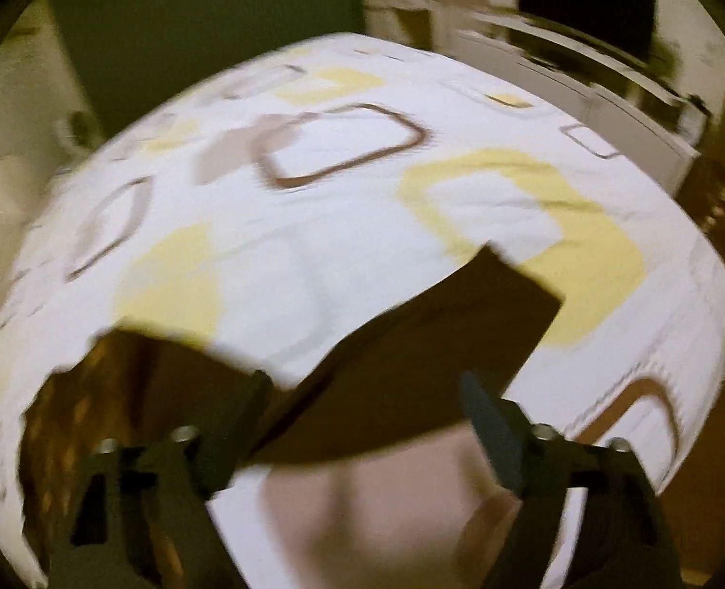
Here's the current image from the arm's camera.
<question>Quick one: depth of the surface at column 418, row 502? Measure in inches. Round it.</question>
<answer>~6 inches</answer>
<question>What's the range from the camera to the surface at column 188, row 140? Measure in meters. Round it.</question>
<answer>~0.48 meters</answer>
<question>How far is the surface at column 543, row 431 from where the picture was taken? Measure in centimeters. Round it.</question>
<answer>~7 centimeters</answer>
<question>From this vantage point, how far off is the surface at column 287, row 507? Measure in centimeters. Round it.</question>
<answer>~16 centimeters</answer>
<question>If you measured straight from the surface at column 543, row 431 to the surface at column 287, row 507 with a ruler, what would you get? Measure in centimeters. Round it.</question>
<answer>~17 centimeters</answer>
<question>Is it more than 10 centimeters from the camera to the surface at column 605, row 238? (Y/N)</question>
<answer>Y</answer>
